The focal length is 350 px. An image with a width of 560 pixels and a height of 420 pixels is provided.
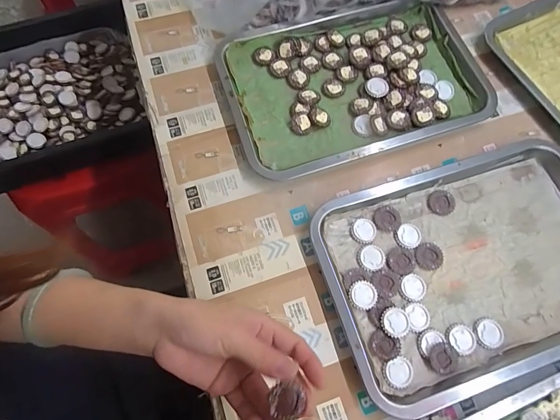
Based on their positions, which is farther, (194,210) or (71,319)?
(194,210)

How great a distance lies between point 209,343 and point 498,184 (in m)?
0.356

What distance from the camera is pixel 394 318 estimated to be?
13.27 inches

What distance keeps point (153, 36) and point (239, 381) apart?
0.439 m

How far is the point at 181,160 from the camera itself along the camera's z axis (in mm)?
408

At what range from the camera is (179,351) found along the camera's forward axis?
259 mm

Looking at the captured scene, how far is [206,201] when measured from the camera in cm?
39.0

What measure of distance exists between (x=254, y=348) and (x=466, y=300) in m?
0.234

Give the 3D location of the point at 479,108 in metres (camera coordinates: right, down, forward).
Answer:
(0.243, -0.123, 0.417)

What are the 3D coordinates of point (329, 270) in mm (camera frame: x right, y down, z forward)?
(50, 61, 354)

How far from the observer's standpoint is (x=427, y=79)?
0.433 m

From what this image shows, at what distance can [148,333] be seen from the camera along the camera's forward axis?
10.35 inches

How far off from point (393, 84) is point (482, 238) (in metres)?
0.211

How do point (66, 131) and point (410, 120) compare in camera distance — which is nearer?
point (410, 120)

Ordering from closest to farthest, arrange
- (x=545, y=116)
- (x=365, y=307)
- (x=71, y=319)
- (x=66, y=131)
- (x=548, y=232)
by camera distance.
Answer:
(x=71, y=319)
(x=365, y=307)
(x=548, y=232)
(x=545, y=116)
(x=66, y=131)

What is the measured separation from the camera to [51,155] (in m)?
0.596

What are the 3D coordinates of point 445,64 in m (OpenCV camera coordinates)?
(0.218, -0.192, 0.455)

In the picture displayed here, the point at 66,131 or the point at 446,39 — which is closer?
the point at 446,39

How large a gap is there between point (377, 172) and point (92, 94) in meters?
0.570

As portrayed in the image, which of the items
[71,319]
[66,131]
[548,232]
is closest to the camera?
[71,319]

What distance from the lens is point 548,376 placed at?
310 millimetres

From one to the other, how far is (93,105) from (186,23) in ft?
0.991

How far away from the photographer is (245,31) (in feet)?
1.474
